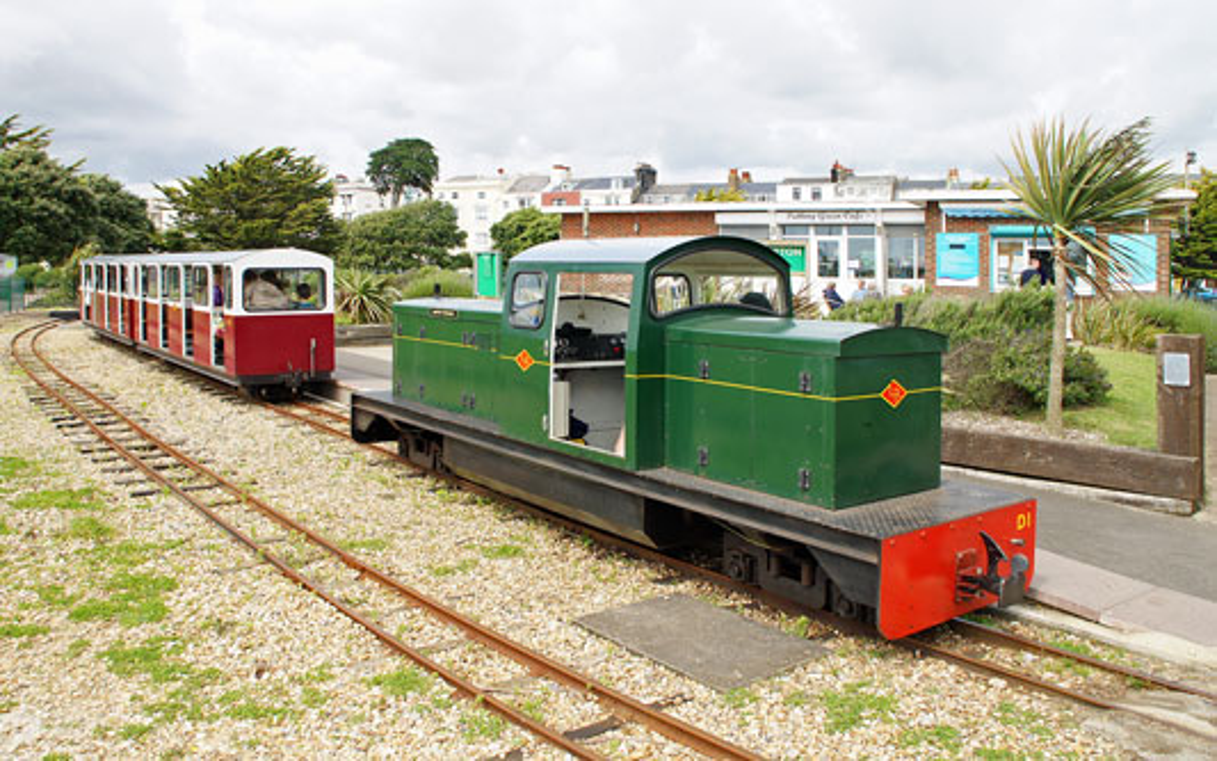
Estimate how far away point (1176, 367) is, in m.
8.94
